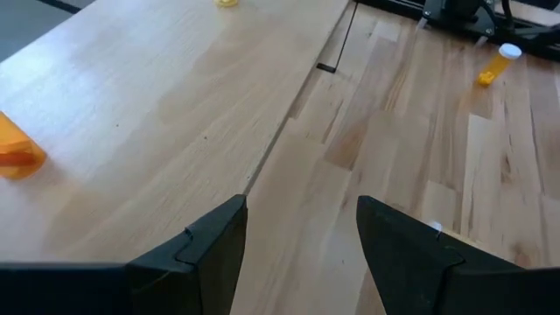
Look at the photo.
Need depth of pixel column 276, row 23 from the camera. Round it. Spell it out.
twenty-four centimetres

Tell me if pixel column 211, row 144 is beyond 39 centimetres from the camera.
no

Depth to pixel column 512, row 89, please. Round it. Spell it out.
forty-five centimetres

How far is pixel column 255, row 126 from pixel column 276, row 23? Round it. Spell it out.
eleven centimetres

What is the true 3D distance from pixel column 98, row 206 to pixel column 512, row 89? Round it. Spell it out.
fifty-seven centimetres

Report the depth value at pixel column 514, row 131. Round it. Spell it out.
forty centimetres

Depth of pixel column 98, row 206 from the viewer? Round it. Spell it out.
fifteen centimetres

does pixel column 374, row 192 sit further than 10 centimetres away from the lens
yes

